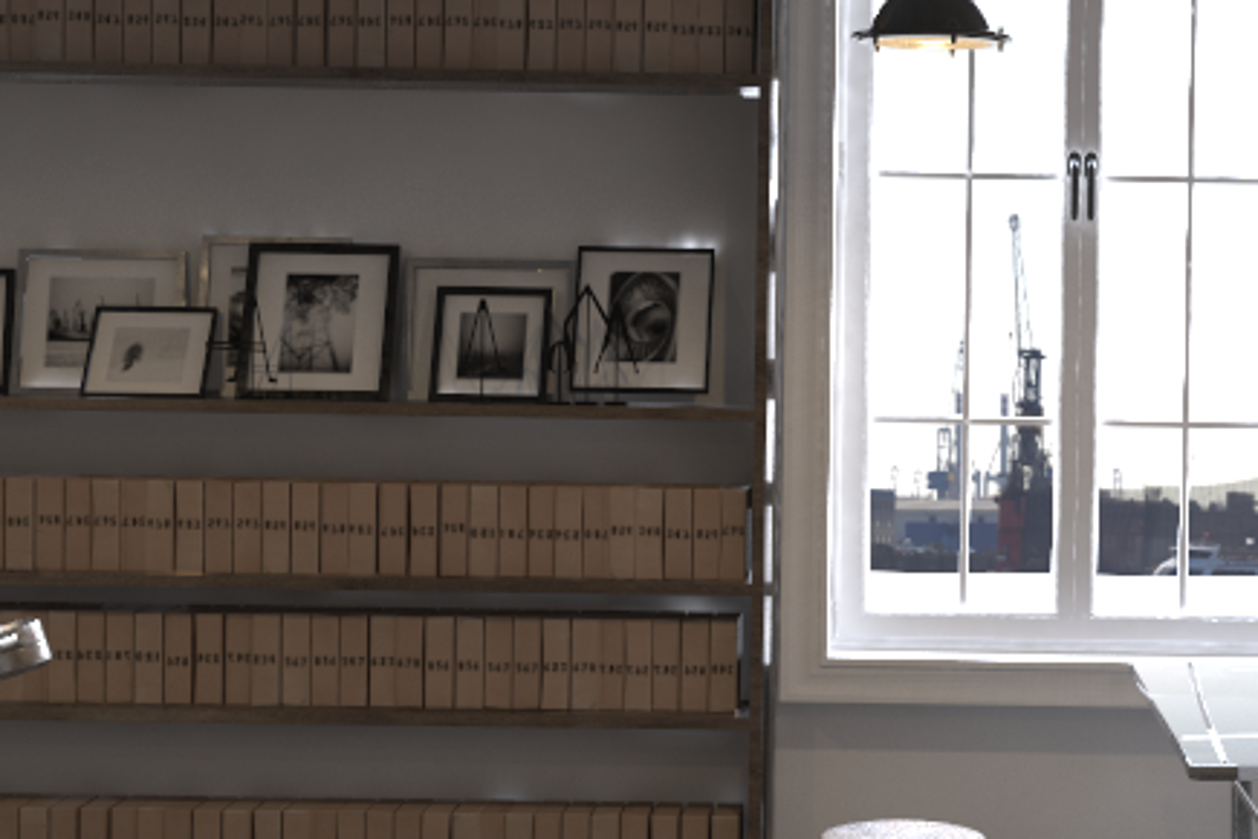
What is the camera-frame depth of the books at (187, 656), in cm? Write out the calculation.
Edges: (191, 613), (190, 703)
True size across the view ≈ 22.1 cm
Apparent size = sqrt((191 - 190)^2 + (703 - 613)^2) = 90 px
Focal length ≈ 2560 px
Distance = focal length * true size / apparent size = 2560 * 22.1 / 90 = 628.6 cm
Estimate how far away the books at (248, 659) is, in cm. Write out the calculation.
Edges: (247, 612), (247, 706)
True size across the view ≈ 23.2 cm
Apparent size = 706 - 612 = 94 px
Distance = focal length * true size / apparent size = 2560 * 23.2 / 94 = 631.8 cm
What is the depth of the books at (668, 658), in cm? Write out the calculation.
Edges: (667, 616), (665, 712)
True size across the view ≈ 23.9 cm
Apparent size = sqrt((667 - 665)^2 + (712 - 616)^2) = 96 px
Distance = focal length * true size / apparent size = 2560 * 23.9 / 96 = 637.3 cm
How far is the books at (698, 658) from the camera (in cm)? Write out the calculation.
Edges: (696, 615), (695, 712)
True size across the view ≈ 24.1 cm
Apparent size = sqrt((696 - 695)^2 + (712 - 615)^2) = 97 px
Distance = focal length * true size / apparent size = 2560 * 24.1 / 97 = 636.0 cm
